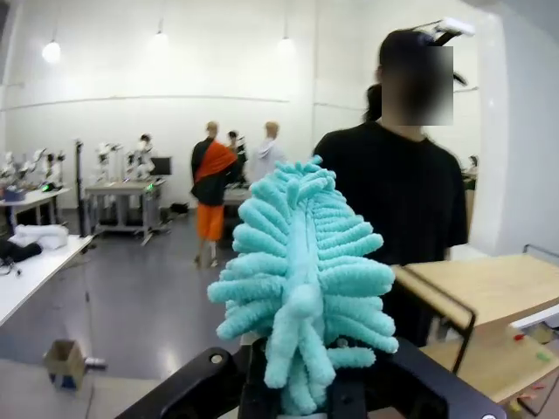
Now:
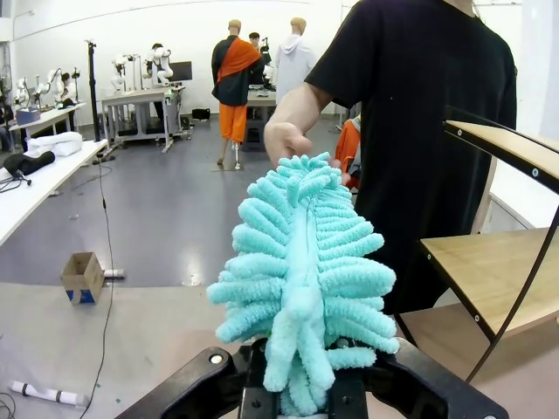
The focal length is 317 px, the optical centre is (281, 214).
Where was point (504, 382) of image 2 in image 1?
out of view
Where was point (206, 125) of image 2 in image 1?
[184, 220]
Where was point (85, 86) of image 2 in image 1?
[69, 170]
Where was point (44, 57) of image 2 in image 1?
[32, 134]
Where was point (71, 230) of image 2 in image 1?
[52, 315]
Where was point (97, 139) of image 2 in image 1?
[82, 234]
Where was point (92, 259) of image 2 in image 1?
[74, 347]
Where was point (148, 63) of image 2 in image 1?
[131, 156]
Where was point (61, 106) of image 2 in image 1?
[46, 188]
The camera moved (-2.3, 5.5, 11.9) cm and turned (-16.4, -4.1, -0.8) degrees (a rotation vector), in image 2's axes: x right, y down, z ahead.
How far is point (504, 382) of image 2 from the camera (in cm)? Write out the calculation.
Match in image 1: out of view, so can't triangulate
Depth by eye ≈ 36.1 cm
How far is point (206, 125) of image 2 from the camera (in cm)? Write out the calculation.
Match in image 1: (184, 220)
Lens distortion: small
With the camera's turn undone = (184, 220) rotated by (16.4, 4.1, 0.8) degrees = (206, 127)
Parallax in y = 127 - 125 = 2 px, too small to triangulate
Depth by eye ≈ 539.1 cm
